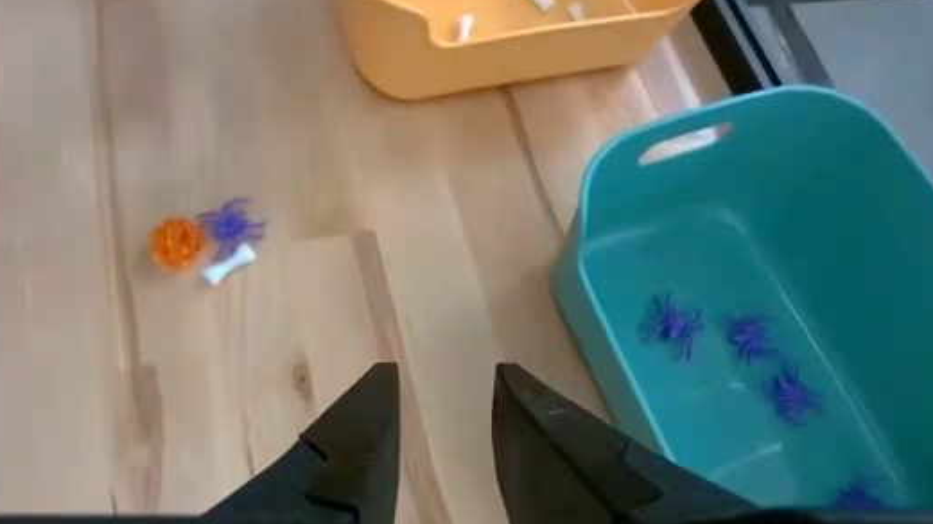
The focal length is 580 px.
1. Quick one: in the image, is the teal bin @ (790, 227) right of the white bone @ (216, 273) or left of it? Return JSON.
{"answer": "right"}
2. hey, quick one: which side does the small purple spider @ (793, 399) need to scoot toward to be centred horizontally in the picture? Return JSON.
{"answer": "left"}
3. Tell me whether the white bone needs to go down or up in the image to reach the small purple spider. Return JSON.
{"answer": "down"}
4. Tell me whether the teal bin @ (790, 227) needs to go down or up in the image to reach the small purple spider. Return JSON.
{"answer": "down"}
